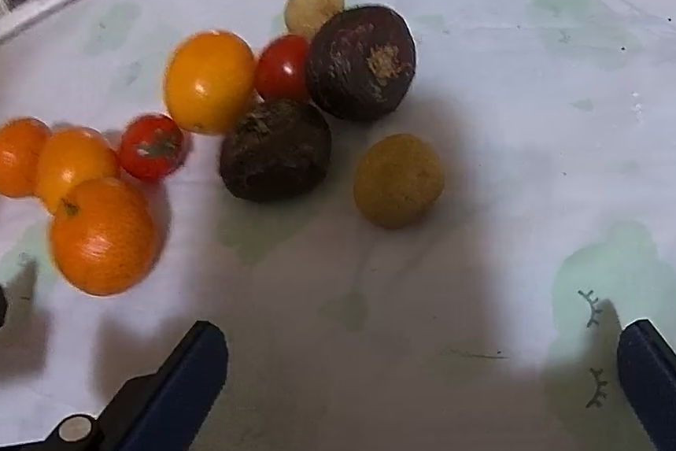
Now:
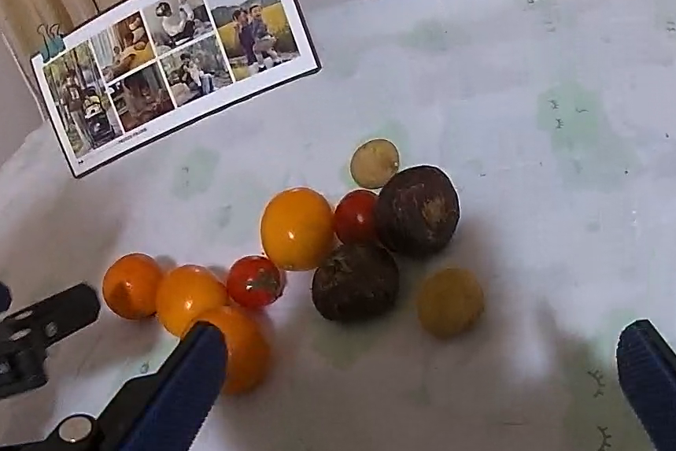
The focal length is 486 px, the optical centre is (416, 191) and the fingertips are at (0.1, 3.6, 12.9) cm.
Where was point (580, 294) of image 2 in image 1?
[568, 187]
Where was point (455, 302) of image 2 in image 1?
[404, 180]
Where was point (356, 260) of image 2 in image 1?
[276, 118]
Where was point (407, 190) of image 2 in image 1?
[351, 32]
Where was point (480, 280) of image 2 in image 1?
[439, 154]
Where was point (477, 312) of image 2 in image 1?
[433, 196]
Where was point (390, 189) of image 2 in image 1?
[329, 29]
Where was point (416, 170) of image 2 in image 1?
[365, 9]
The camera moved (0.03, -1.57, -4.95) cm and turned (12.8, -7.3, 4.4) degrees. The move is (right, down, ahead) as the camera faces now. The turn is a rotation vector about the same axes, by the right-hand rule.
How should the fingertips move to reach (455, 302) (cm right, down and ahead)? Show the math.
In image 1: (404, 180)
Lens distortion: small
Without the rotation = (404, 180) rotated by (-12.8, 7.3, -4.4) degrees = (470, 289)
Disparity in x = 470 - 455 = 15 px
Pixels from centre = 470 - 416 = 54 px
Depth = (focal length * move right - pixels from centre * move ahead) / disparity = (486 * 0.03 - 54 * (-4.95)) / 15 = (14.58 - (-267.3)) / 15 = 281.88 / 15 = 18.8 cm
Right of the camera = (x - centre x) * depth / focal length = (455 - 416) * 18.8 / 486 = 1.5 cm
Down from the camera = (y - centre y) * depth / focal length = (302 - 191) * 18.8 / 486 = 4.3 cm
Offset = (right, down, depth) - fingertips = (1.5, 4.3, 18.8) - (0.1, 3.6, 12.9) = (1.4, 0.7, 5.9) cm
If I closed now, would that point be between the fingertips? no
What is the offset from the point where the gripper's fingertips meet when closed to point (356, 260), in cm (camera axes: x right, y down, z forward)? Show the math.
In image 1: (276, 118)
Lens distortion: too large to triangulate
Depth ~ 20.6 cm
Right of the camera = (x - centre x) * depth / focal length = (356 - 416) * 20.6 / 486 = -2.5 cm
Down from the camera = (y - centre y) * depth / focal length = (260 - 191) * 20.6 / 486 = 2.9 cm
Offset = (right, down, depth) - fingertips = (-2.5, 2.9, 20.6) - (0.1, 3.6, 12.9) = (-2.6, -0.7, 7.7) cm
If I closed now, would that point be between the fingertips? no
